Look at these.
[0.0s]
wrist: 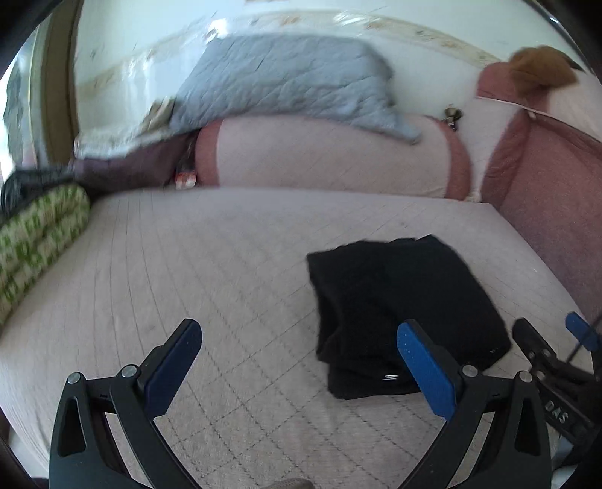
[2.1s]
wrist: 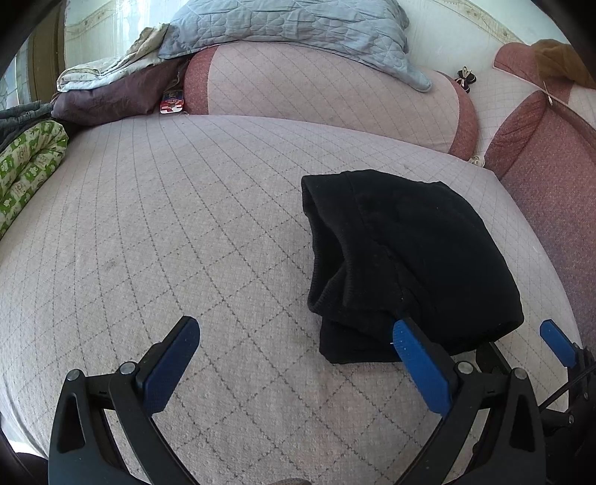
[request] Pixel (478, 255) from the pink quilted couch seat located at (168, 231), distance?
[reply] 11.4 inches
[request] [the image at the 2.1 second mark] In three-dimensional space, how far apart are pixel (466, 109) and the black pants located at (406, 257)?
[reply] 23.7 inches
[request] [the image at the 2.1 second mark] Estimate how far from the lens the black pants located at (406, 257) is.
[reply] 6.0 inches
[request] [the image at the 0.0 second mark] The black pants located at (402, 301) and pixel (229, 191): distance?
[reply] 19.0 inches
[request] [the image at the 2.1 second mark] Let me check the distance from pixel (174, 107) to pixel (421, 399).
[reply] 27.6 inches
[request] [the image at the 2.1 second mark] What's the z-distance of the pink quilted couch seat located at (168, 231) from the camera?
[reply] 8.2 inches
